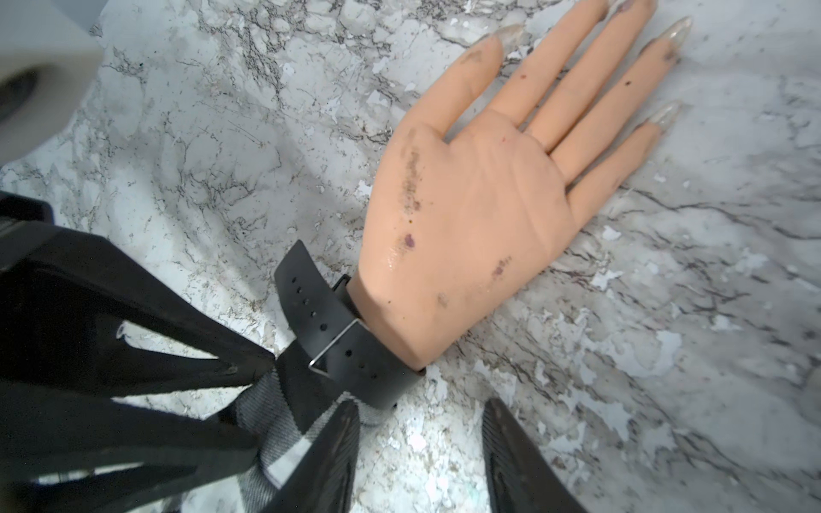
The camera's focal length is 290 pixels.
Does the silver buckle lie left or right of the jaws?

left

Looking at the wrist camera feed, what's the up/down separation between the silver buckle and the gripper's pointing line, in cm? Number only. Use signs: + is down.

-2.1

